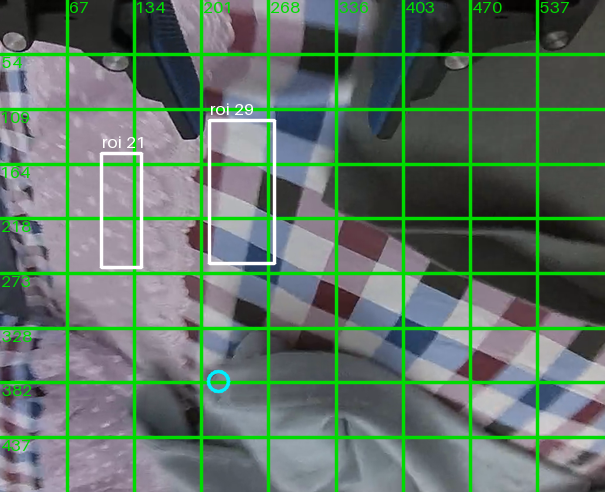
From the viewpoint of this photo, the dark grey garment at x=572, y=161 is 4.4 in away.
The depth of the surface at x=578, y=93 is 3.8 in.
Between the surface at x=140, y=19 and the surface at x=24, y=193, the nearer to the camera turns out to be the surface at x=140, y=19.
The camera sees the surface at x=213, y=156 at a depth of 7.8 in.
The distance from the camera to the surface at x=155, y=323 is 12.1 in.
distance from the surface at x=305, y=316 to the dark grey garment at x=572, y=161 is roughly 7.0 in
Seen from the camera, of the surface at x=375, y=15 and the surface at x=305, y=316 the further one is the surface at x=305, y=316.
